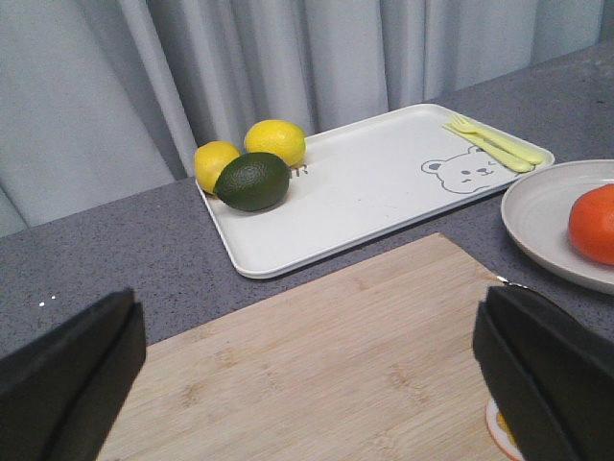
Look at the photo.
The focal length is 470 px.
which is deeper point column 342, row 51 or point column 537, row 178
point column 342, row 51
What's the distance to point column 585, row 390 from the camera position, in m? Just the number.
0.068
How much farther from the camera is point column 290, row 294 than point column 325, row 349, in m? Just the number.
0.055
